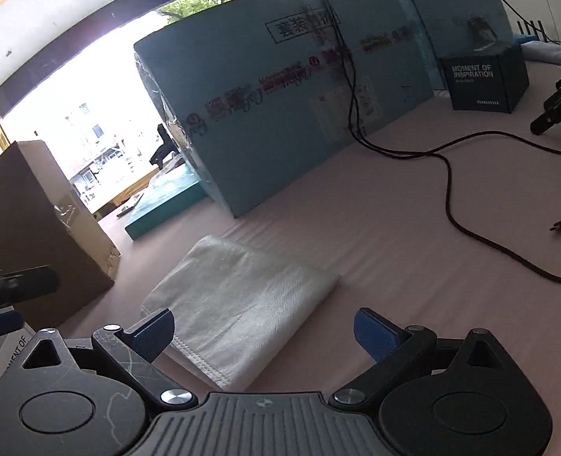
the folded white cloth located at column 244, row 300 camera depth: 23.0 centimeters.
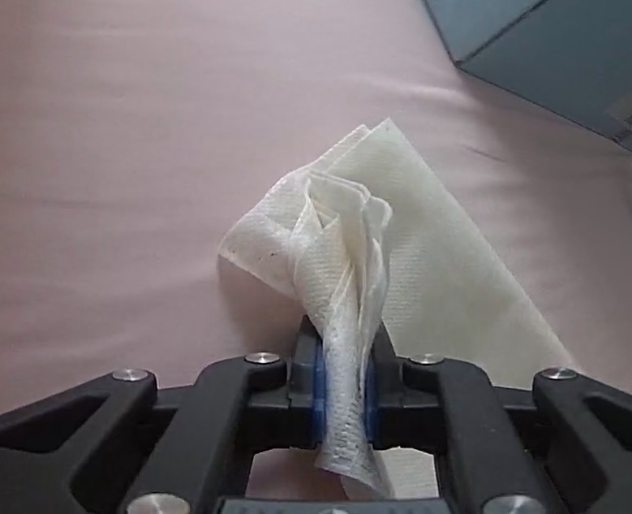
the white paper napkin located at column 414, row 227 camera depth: 18.0 centimeters.
